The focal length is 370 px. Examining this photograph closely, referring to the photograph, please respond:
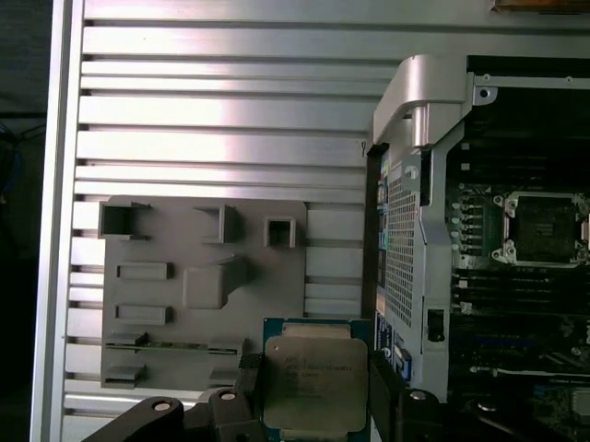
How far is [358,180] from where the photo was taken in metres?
0.40

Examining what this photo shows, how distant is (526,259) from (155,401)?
37.9 cm

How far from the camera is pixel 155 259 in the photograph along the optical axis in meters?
0.40

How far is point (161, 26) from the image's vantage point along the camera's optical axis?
0.41 meters

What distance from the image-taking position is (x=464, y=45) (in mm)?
396

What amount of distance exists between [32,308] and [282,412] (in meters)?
1.42

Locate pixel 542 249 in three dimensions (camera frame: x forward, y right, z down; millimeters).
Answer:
(364, 251, 24)

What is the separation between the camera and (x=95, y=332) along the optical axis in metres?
0.40

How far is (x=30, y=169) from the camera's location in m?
1.29

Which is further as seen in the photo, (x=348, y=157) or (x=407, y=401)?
(x=348, y=157)

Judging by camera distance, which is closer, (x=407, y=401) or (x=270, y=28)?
(x=407, y=401)

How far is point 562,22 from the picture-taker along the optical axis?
39.3cm

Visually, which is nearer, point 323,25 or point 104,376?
point 104,376

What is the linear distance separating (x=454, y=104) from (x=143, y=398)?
0.41 m

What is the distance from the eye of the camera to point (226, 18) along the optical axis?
0.41 meters

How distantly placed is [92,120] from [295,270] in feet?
0.93

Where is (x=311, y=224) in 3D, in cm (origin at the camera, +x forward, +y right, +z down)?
(39.8, 1.9, -0.1)

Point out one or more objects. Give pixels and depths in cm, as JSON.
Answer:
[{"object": "cpu", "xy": [316, 388], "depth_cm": 14.9}]
